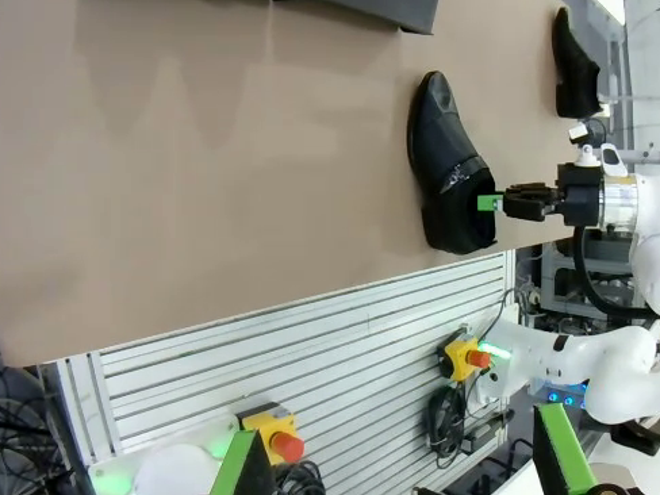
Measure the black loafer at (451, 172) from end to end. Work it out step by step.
Real size ≈ 27.1 cm
Edges: (430, 73), (469, 252)
Apparent size = √((469 − 430)² + (252 − 73)²) = 183 px
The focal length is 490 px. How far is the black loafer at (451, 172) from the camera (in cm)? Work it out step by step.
Depth = focal length × real size / apparent size = 490 × 27.1 / 183 = 72.6 cm
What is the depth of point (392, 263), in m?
0.709
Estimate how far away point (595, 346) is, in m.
1.003
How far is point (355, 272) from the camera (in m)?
0.657
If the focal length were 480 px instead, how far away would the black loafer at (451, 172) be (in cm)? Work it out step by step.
Depth = focal length × real size / apparent size = 480 × 27.1 / 183 = 71.1 cm
